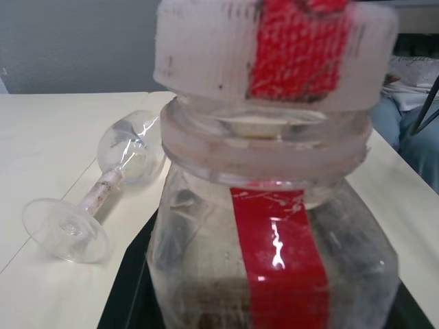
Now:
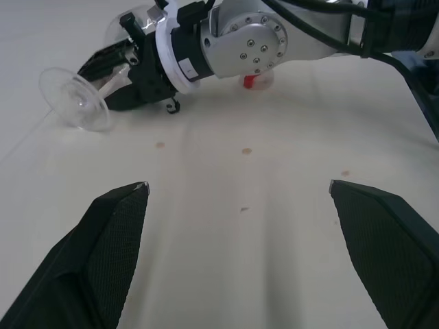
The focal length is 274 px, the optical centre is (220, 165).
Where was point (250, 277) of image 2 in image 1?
out of view
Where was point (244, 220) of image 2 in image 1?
out of view
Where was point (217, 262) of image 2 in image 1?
out of view
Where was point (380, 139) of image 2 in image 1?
[395, 236]
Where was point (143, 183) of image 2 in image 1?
on the gripper
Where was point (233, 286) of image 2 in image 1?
out of view
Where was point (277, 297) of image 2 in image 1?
out of view
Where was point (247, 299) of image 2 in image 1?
out of view
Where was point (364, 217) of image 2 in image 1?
on the gripper
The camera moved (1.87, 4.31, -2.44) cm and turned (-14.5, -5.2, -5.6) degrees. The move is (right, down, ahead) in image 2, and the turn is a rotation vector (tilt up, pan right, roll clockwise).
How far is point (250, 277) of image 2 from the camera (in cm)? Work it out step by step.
In image 1: out of view, so can't triangulate
Depth ≈ 17.2 cm
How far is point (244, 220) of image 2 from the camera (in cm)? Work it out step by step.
In image 1: out of view, so can't triangulate
Depth ≈ 20.0 cm
